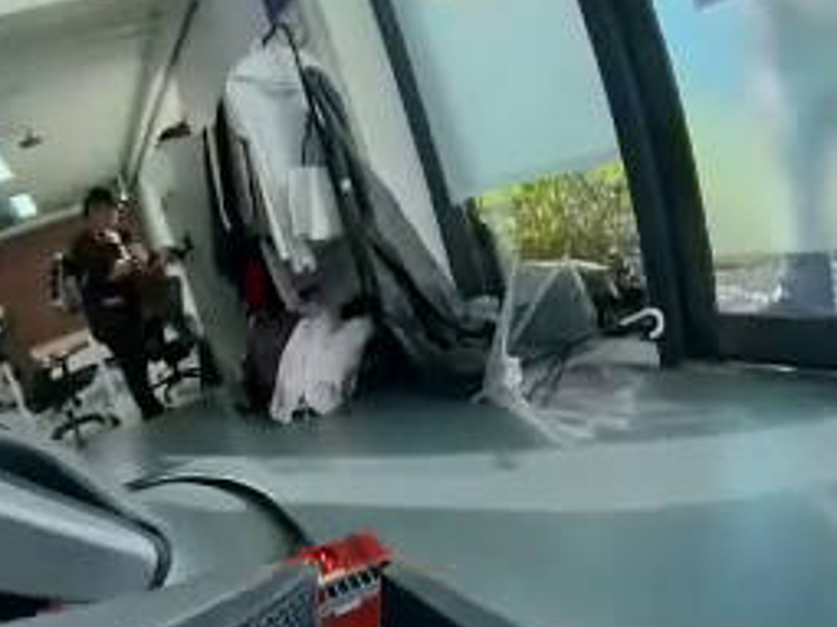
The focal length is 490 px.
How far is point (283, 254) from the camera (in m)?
1.810
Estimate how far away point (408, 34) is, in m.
1.833
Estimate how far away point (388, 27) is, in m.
1.843
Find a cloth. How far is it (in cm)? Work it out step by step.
Position in the image: (320, 369)
Opposite edges: (305, 409), (336, 315)
Size in pixels = √((336 - 305)² + (409 - 315)²) = 99 px
Real size ≈ 38.2 cm
Distance from the camera = focal length × real size / size in pixels = 490 × 38.2 / 99 = 189.1 cm
